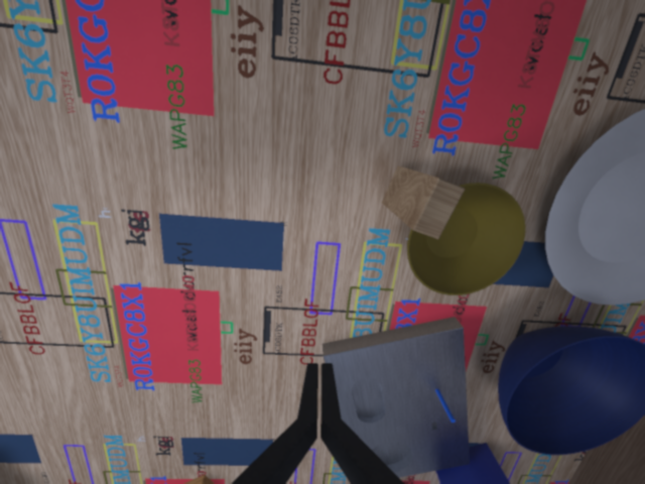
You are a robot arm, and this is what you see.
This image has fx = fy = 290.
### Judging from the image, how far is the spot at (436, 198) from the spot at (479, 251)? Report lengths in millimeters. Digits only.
122

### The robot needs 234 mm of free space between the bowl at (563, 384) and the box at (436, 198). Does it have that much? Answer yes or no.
no

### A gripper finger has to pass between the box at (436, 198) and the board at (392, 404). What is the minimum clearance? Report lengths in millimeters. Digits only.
122

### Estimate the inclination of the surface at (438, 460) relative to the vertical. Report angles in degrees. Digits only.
90

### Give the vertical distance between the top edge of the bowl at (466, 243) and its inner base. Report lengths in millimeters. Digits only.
24

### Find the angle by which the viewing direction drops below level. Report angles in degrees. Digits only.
70

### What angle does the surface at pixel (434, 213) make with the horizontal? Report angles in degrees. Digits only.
0

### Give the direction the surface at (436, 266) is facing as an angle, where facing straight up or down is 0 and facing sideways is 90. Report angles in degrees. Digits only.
41

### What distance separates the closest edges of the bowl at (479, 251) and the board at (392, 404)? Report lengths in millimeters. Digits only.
45

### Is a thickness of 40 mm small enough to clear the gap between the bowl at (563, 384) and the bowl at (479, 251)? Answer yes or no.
yes

